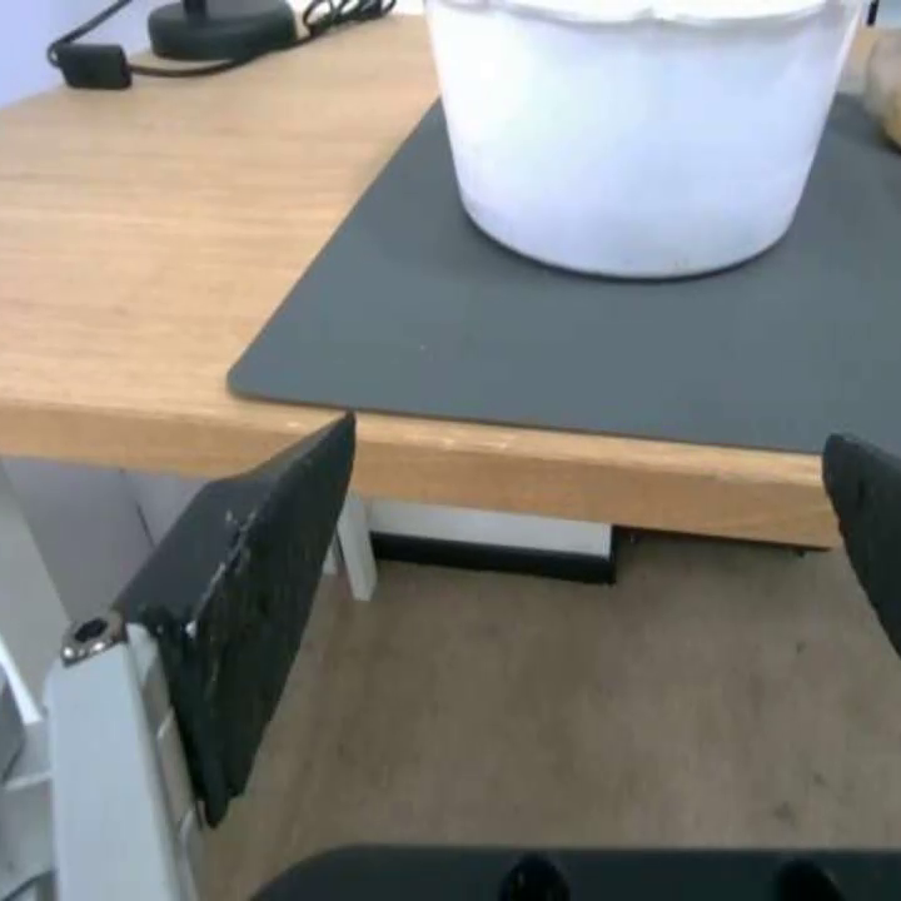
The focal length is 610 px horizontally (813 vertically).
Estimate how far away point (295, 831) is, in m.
0.912
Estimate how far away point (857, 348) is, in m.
0.257
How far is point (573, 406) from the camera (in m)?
0.233
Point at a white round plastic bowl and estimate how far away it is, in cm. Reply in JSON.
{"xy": [635, 139], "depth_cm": 25.3}
